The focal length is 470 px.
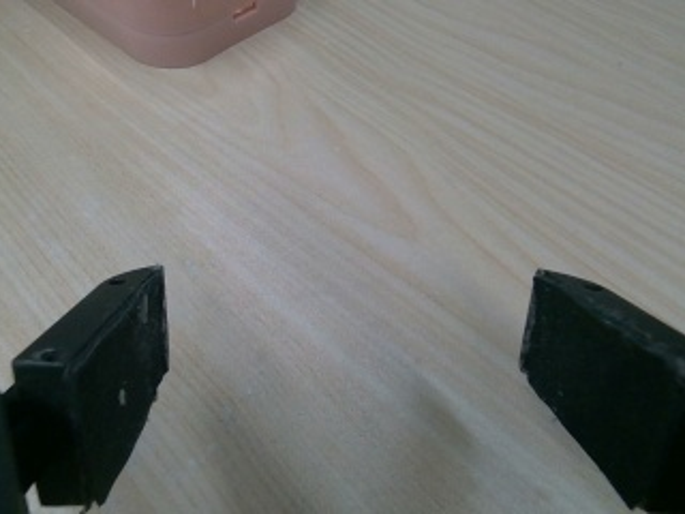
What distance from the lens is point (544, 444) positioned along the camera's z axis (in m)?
0.118

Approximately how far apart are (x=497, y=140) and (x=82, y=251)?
144 mm

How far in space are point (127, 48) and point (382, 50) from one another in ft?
0.332

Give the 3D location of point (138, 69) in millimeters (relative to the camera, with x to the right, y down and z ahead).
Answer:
(-78, -72, 171)

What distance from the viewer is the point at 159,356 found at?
0.089 m

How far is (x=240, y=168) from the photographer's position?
151 millimetres

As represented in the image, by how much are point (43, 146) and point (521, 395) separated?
16.3cm

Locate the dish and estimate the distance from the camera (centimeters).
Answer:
(183, 26), 16.6 centimeters

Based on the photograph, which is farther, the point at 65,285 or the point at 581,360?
the point at 65,285

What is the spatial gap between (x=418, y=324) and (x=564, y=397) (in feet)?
0.160

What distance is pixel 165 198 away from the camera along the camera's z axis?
141 millimetres

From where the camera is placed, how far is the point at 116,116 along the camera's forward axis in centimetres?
15.7

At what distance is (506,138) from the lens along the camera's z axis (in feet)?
0.569

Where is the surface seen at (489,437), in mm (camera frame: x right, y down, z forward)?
(35, 44, 117)

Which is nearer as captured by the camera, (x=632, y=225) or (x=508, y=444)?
(x=508, y=444)

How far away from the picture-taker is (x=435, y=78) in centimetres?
18.7

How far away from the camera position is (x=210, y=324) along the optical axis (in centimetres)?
12.2
